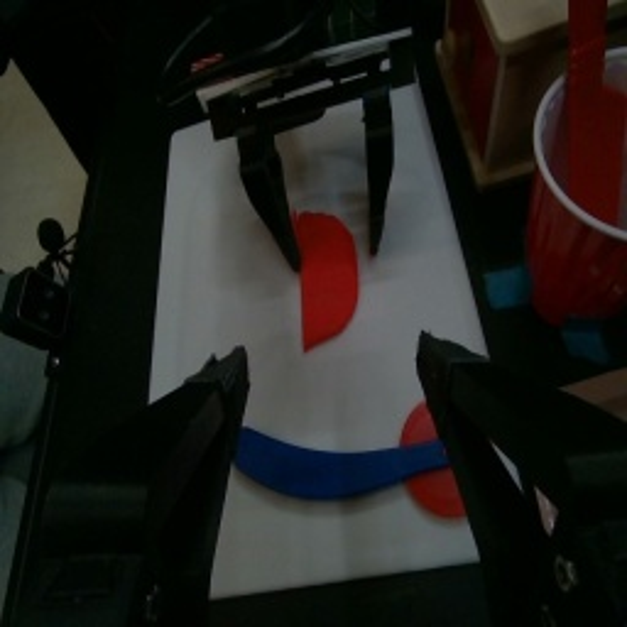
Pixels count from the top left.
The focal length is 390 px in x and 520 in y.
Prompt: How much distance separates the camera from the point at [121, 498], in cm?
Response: 7 cm.

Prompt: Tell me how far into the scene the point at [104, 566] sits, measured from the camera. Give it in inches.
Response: 3 in.

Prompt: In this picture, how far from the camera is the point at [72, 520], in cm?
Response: I'd estimate 7 cm.

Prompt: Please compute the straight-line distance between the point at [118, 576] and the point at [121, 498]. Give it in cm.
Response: The distance is about 1 cm.

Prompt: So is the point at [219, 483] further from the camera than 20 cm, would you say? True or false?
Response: False

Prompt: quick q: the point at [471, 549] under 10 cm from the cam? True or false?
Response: False

